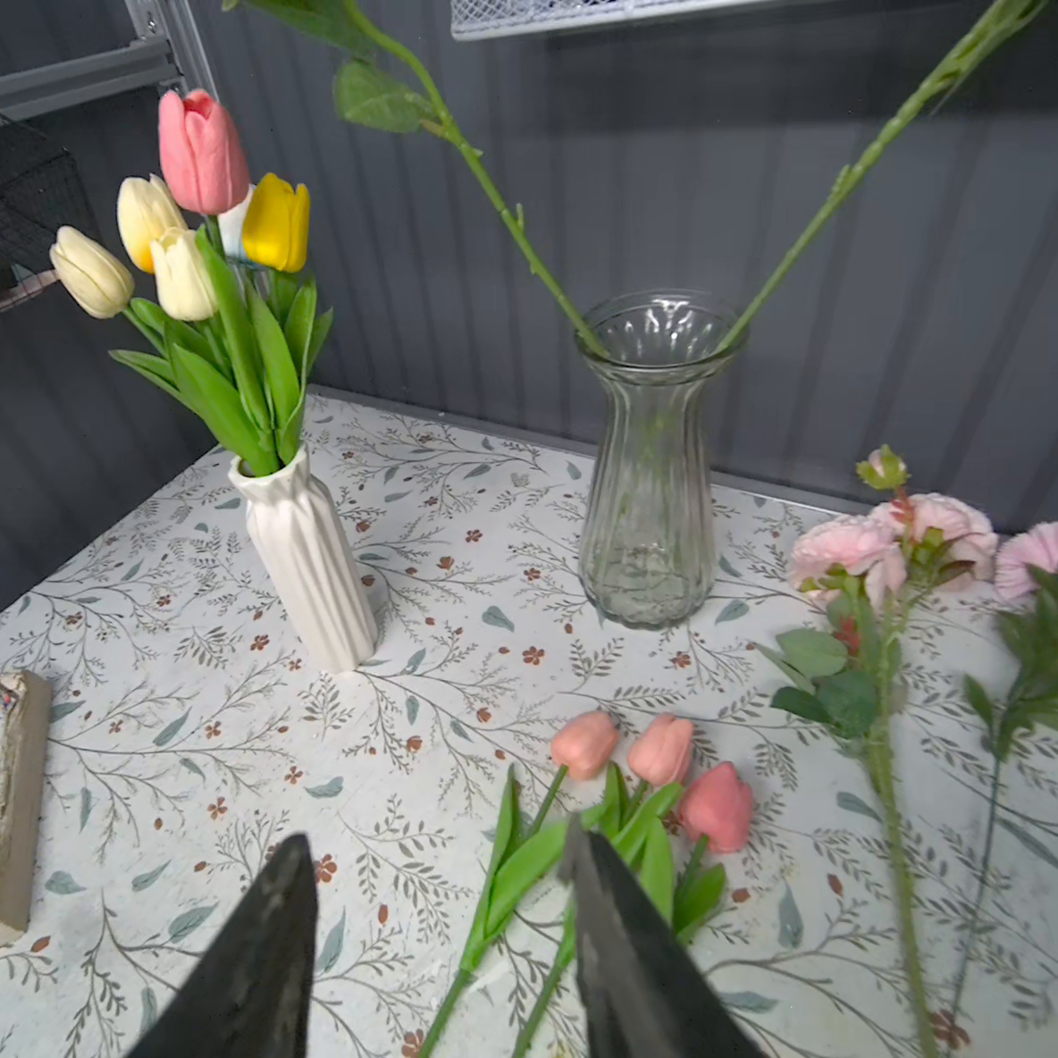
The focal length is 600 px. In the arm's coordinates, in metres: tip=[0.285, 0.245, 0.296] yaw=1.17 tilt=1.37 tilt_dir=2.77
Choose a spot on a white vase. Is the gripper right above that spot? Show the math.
White vase: pixel (294, 530)
Where the gripper would land: below the picture
Error right in the picture ≈ -0.127 m
Error up in the picture ≈ 0.263 m
Picture right, in the arm's axes = (cos(yaw), sin(yaw)) = (cos(1.17), sin(1.17)) = (0.390, 0.921)
Picture up, in the arm's axes = (-sin(yaw), cos(yaw)) = (-0.921, 0.390)
Move = error right × picture right + error up × picture up = -0.127 × (0.390, 0.921) + 0.263 × (-0.921, 0.390) = (-0.292, -0.014) m
New position = tip + move = (0.285, 0.245) + (-0.292, -0.014) = (-0.007, 0.231) m
Distance to move = √((-0.292)² + (-0.014)²) = 0.292 m
Lined up (within 0.02 m)? 0.292 ≥ 0.02, so no
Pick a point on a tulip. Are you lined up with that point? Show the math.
Tulip: pixel (92, 273)
Where the gripper would land: below the picture
Error right in the picture ≈ -0.195 m
Error up in the picture ≈ 0.288 m
Picture right, in the arm's axes = (cos(yaw), sin(yaw)) = (cos(1.17), sin(1.17)) = (0.390, 0.921)
Picture up, in the arm's axes = (-sin(yaw), cos(yaw)) = (-0.921, 0.390)
Move = error right × picture right + error up × picture up = -0.195 × (0.390, 0.921) + 0.288 × (-0.921, 0.390) = (-0.341, -0.067) m
New position = tip + move = (0.285, 0.245) + (-0.341, -0.067) = (-0.056, 0.178) m
Distance to move = √((-0.341)² + (-0.067)²) = 0.348 m
Lined up (within 0.02 m)? 0.348 ≥ 0.02, so no
